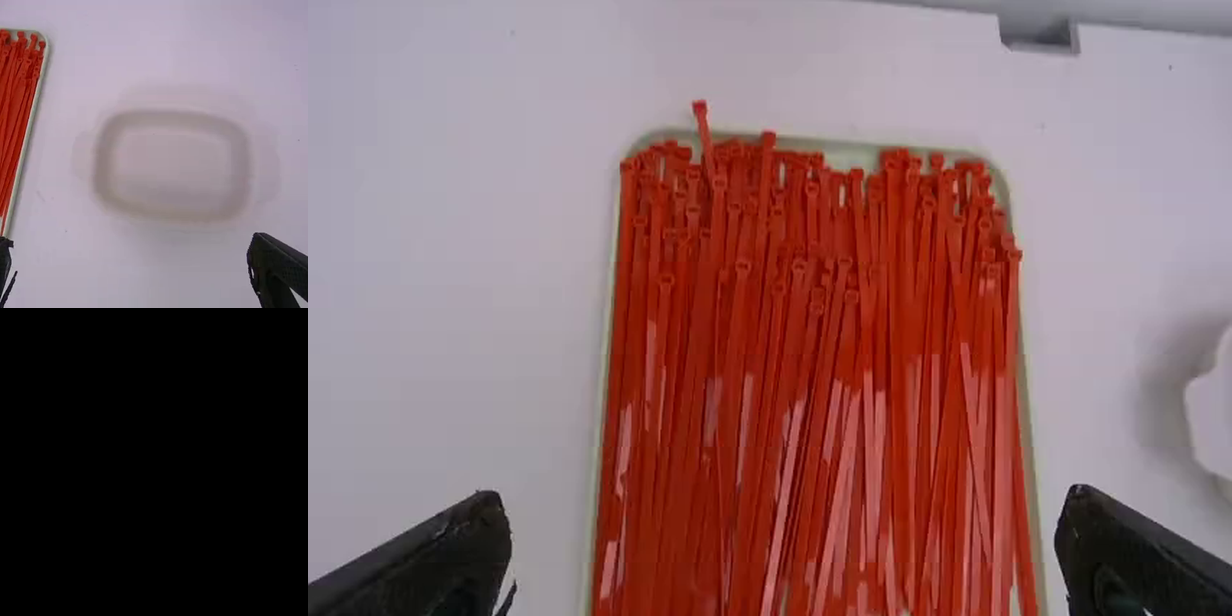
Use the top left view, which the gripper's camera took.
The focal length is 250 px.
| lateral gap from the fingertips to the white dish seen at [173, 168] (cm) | 5.6 right |
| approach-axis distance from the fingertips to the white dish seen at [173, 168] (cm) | 22.0 |
